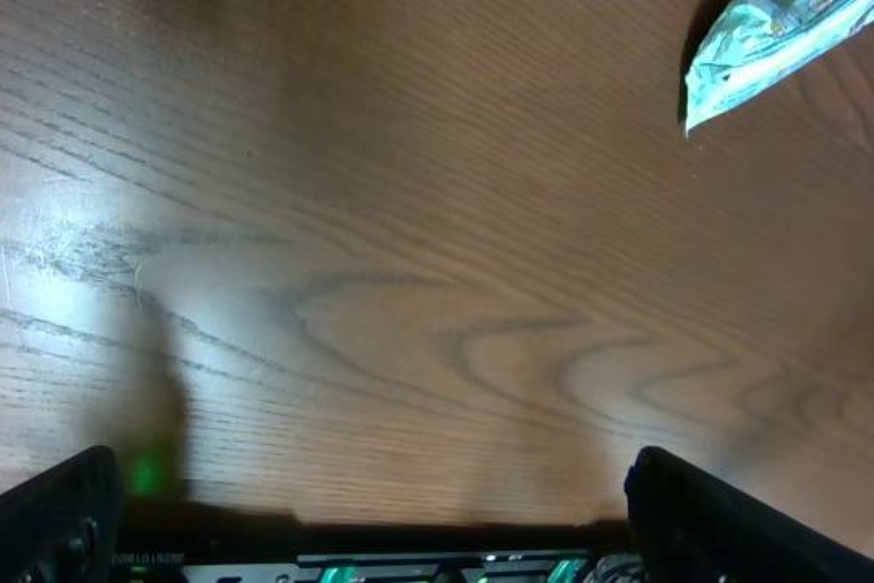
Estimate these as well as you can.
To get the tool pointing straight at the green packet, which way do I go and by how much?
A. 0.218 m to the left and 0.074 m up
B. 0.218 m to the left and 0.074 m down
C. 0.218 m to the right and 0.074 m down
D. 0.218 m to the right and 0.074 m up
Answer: D
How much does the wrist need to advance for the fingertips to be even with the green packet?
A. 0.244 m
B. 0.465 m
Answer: A
